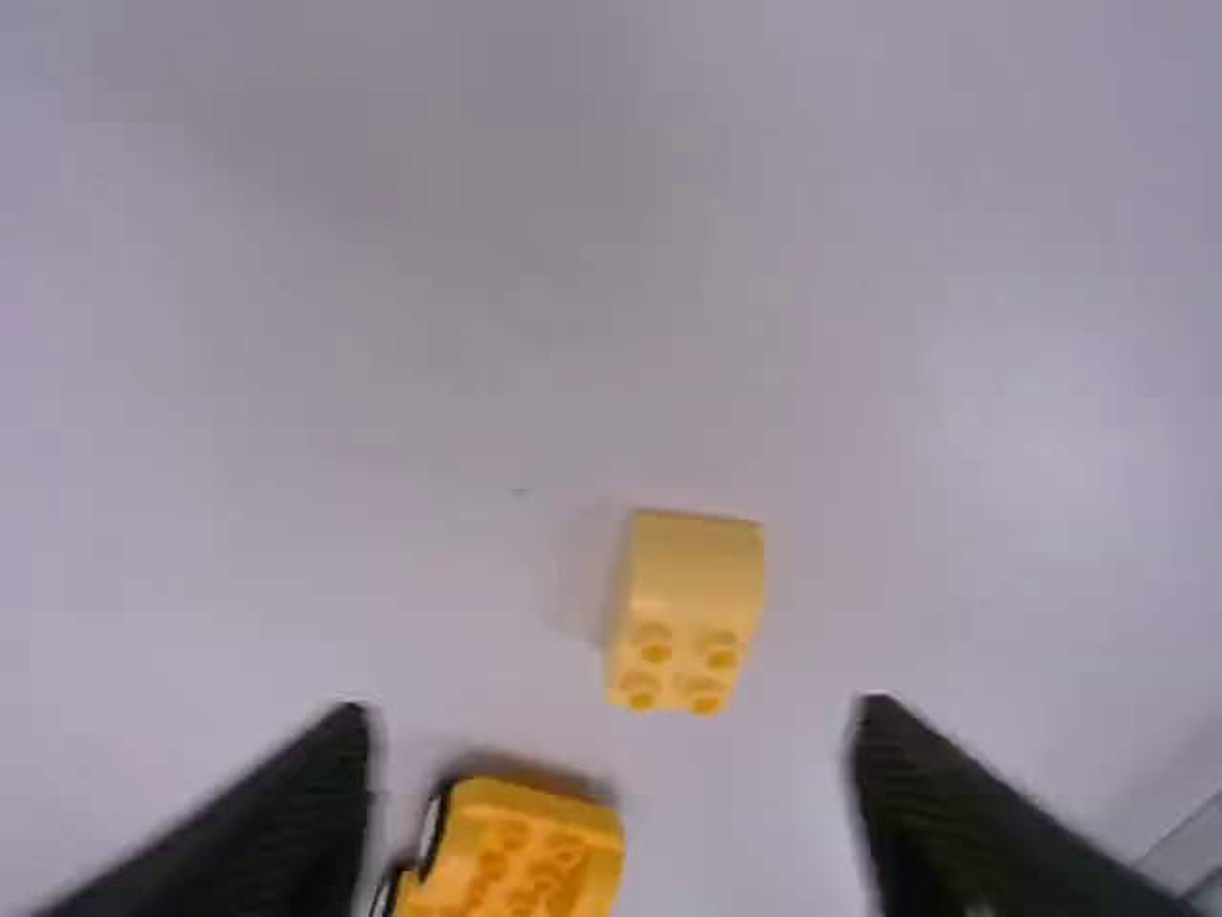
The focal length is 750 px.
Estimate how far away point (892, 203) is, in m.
0.143
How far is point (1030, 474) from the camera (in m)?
0.179
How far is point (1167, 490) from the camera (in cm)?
18.5
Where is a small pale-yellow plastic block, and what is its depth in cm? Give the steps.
Position in the image: (688, 612)
Endpoints: (672, 712), (697, 515)
Apparent size = sqrt((697 - 672)**2 + (712 - 515)**2) = 199 px
Real size ~ 4.9 cm
Distance = focal length * real size / apparent size = 750 * 4.9 / 199 = 18.5 cm
